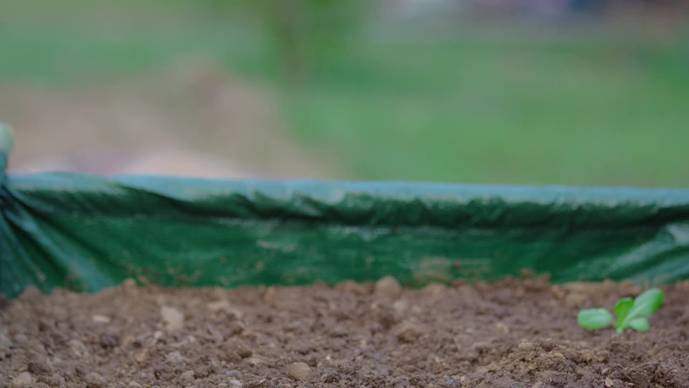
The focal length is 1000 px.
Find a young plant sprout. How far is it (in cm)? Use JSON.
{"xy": [624, 312], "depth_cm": 69.4}
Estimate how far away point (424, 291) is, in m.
0.774
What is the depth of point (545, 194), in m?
0.762
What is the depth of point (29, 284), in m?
0.756
